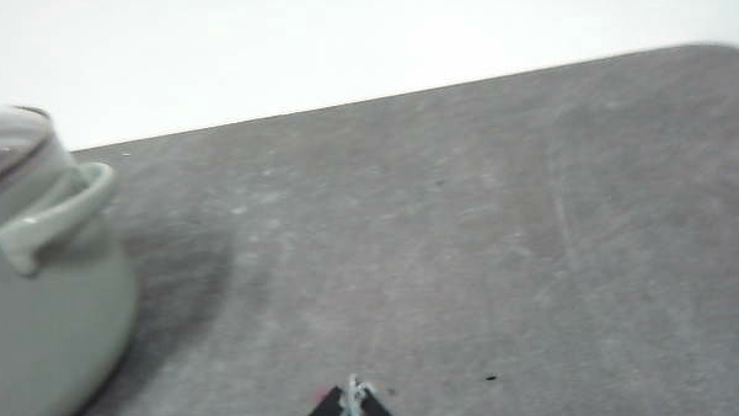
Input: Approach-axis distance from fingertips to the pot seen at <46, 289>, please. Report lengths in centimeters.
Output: 13.9 centimeters.
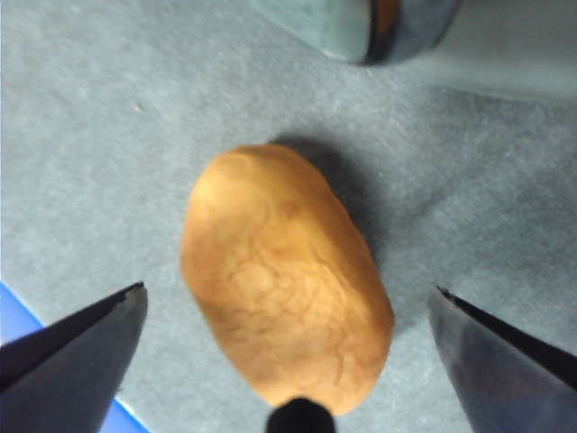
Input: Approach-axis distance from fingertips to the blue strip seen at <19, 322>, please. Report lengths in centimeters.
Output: 4.7 centimeters.
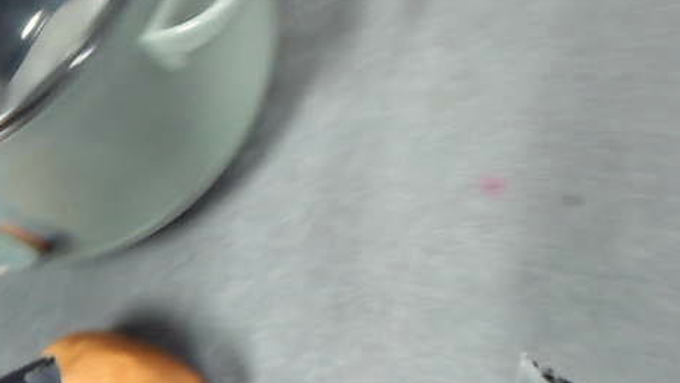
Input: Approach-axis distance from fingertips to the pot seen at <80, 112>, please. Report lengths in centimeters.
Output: 13.9 centimeters.
